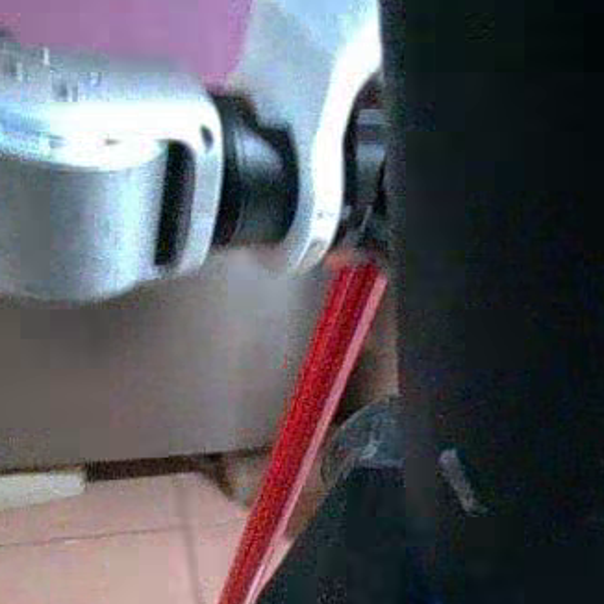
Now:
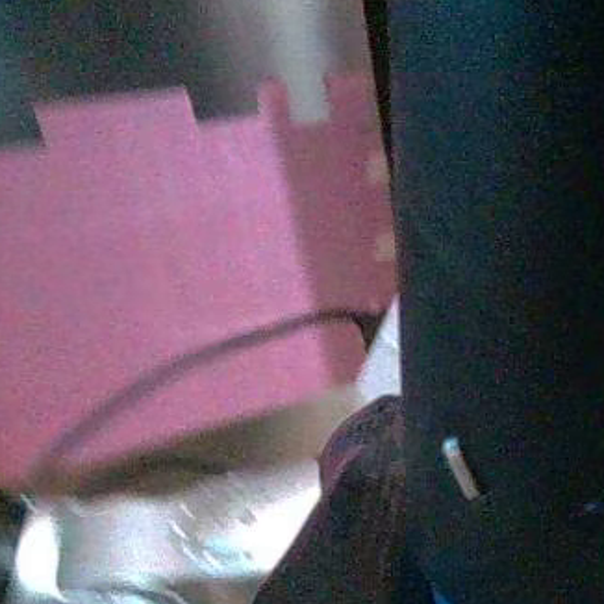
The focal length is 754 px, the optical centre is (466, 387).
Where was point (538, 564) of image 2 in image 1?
on the gripper
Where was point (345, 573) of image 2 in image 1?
on the gripper
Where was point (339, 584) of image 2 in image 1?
on the gripper
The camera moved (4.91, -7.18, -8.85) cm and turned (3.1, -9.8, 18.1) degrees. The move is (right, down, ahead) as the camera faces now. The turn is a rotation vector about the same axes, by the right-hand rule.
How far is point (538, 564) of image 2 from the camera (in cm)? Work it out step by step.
In image 1: it moves with the camera, so can't triangulate
Estimated depth ≈ 5.5 cm
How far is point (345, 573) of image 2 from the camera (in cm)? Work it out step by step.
In image 1: it moves with the camera, so can't triangulate
Estimated depth ≈ 6.3 cm
